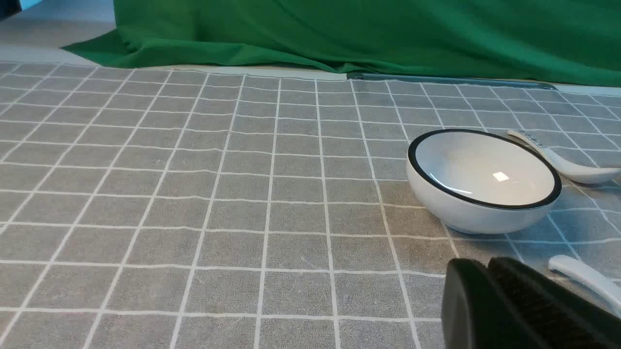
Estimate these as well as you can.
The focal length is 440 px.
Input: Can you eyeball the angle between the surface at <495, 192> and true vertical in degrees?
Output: 59°.
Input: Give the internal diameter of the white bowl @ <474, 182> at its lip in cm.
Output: 10 centimeters.
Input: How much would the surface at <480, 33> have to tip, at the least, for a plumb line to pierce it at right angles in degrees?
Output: 69°.
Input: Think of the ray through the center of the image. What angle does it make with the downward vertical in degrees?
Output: 56°.
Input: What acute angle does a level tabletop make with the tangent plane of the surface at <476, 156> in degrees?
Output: 56°.
